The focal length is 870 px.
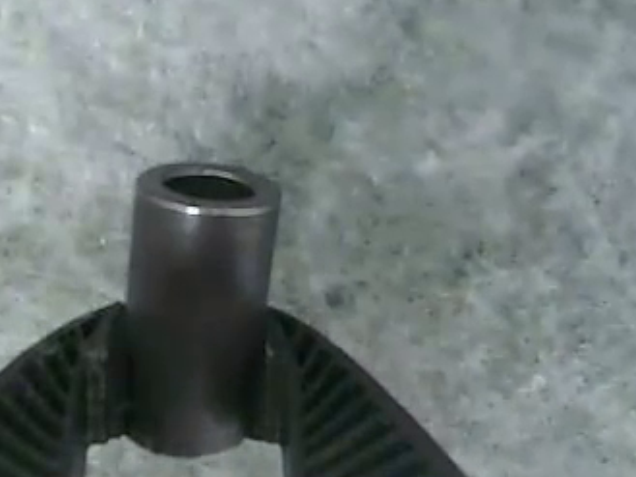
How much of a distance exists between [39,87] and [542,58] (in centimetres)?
7.7

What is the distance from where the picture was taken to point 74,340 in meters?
0.115

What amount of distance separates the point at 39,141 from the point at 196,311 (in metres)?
0.039

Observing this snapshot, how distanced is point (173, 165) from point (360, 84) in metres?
0.032

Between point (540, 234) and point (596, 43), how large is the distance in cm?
3.1

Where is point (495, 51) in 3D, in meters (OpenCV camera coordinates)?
(0.027, -0.029, 0.135)

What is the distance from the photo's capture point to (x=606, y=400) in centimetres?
15.3

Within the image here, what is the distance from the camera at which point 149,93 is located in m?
0.129

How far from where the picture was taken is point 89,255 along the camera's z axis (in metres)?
0.133

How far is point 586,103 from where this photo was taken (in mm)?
139

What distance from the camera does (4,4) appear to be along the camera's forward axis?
4.83 inches

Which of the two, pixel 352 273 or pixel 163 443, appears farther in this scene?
pixel 352 273

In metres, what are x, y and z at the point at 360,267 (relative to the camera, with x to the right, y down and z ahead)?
(0.007, 0.005, 0.140)

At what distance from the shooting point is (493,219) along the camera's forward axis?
14.1 cm

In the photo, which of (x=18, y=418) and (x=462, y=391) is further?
(x=462, y=391)

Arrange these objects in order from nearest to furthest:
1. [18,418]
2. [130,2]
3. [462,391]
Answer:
[18,418], [130,2], [462,391]

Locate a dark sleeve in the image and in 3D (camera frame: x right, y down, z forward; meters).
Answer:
(200, 298), at (-0.015, 0.008, 0.112)

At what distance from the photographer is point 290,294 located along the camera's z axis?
13.9 cm
